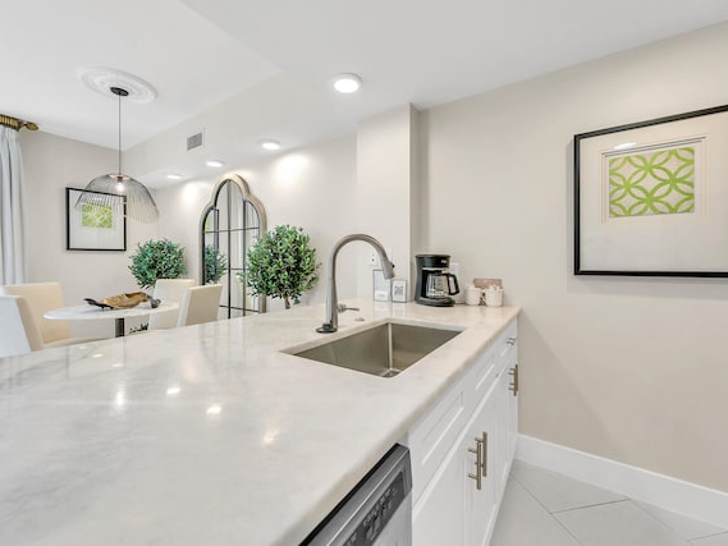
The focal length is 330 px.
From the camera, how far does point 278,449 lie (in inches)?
19.3

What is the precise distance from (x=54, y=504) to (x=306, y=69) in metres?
2.04

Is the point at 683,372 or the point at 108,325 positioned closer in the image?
the point at 683,372

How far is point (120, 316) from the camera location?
2370 mm

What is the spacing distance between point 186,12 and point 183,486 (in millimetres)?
2421

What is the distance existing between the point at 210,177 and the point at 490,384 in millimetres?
3784

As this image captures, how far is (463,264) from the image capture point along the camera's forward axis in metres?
2.20

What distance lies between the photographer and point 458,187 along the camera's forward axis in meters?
2.22

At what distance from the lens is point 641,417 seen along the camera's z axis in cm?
171

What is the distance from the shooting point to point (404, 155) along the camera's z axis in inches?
88.1

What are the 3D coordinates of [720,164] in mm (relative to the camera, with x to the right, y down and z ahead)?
(1571, -480, 1523)

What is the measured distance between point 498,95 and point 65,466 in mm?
2469

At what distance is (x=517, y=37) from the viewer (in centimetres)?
164

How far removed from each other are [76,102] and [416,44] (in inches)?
122

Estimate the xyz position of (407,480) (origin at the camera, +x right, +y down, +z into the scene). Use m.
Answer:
(0.08, 0.37, 0.60)

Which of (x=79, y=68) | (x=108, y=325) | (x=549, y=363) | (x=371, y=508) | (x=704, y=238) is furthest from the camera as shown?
(x=108, y=325)

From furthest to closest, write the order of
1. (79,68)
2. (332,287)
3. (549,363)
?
1. (79,68)
2. (549,363)
3. (332,287)

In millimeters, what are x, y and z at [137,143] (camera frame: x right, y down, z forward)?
(-2746, -1563, 3901)

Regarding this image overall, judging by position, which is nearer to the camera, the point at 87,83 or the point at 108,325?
the point at 87,83

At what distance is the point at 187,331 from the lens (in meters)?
1.27

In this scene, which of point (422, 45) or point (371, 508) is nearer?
point (371, 508)

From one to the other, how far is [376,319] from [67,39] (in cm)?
264

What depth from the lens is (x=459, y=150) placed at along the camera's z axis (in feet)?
7.26
